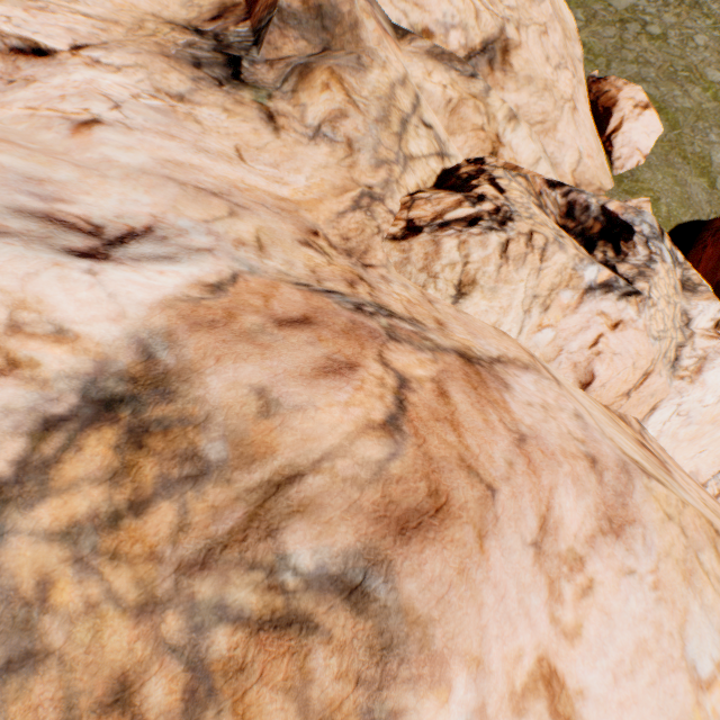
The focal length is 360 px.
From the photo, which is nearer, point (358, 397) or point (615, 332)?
point (358, 397)

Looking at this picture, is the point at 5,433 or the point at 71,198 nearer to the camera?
the point at 5,433

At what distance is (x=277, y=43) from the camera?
23.4 feet

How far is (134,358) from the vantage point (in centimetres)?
234

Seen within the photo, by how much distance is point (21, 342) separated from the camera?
85.2 inches

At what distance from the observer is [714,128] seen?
12867 mm

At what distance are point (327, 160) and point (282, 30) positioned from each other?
3375mm

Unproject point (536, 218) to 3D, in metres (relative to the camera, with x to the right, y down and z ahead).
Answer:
(2.65, -2.13, 5.43)

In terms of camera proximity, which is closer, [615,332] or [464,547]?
[464,547]

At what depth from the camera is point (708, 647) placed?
2.64 meters

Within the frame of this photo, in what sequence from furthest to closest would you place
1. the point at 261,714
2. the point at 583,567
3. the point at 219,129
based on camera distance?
the point at 219,129, the point at 583,567, the point at 261,714

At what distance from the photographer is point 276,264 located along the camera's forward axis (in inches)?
152

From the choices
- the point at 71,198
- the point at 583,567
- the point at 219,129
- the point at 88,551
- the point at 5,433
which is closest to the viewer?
the point at 88,551

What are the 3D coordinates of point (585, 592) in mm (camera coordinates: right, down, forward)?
(1444, 1487, 2305)

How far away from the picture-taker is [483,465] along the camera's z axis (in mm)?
2225

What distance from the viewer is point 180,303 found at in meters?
2.67

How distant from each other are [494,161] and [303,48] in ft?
15.6

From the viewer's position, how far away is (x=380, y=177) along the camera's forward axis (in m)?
6.20

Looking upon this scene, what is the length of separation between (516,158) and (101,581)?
10642mm

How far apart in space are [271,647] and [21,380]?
6.69 feet

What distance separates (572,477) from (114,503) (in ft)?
9.55

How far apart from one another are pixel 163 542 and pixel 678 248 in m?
14.9

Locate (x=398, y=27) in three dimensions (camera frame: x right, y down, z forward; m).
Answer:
(0.95, -8.13, 8.80)
